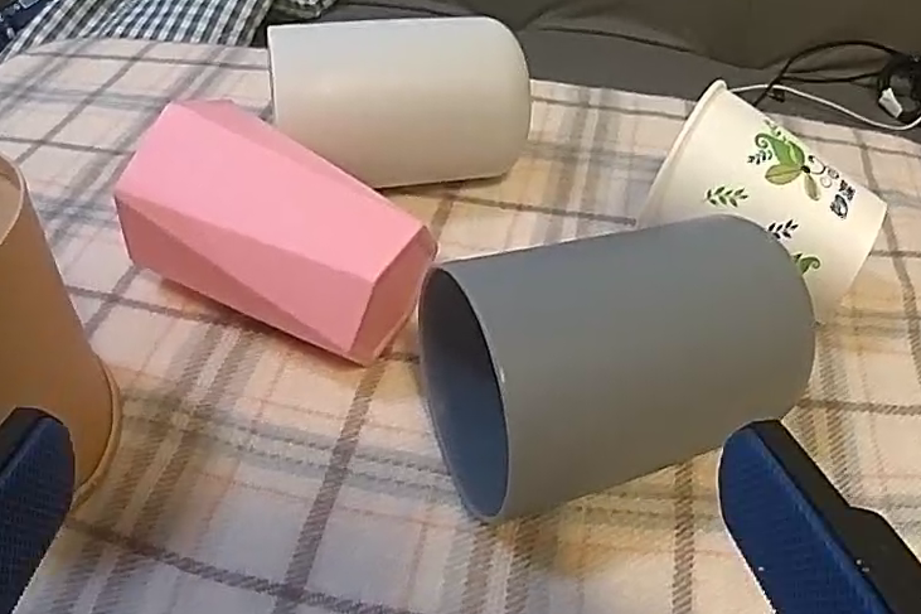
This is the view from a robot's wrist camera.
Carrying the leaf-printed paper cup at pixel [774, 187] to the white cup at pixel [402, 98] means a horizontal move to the left in the frame.
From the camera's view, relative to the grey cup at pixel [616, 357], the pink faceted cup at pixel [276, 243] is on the left.
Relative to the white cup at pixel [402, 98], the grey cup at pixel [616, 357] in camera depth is closer.
